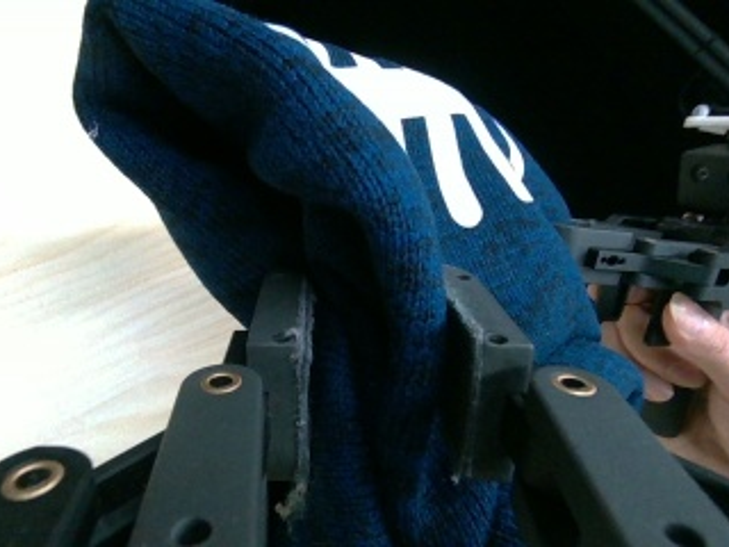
Q1. Quick one: point [178, 99] nearer the lens than point [427, 128]?
[A] No
[B] Yes
A1. B

Q2. which one closer to camera, point [288, 60] or point [3, 338]?
[A] point [288, 60]
[B] point [3, 338]
A2. A

Q3. How much larger is the depth of point [222, 333] than that of point [283, 44]?
[A] 19.8 cm
[B] 33.0 cm
A3. A

Q4. Quick one: depth of point [370, 429]?
[A] 9.2 cm
[B] 6.4 cm
[C] 4.5 cm
A4. A

Q5. Taking depth into account, what's the distance between point [222, 333] and point [178, 99]?
[A] 10.1 cm
[B] 20.8 cm
A5. B

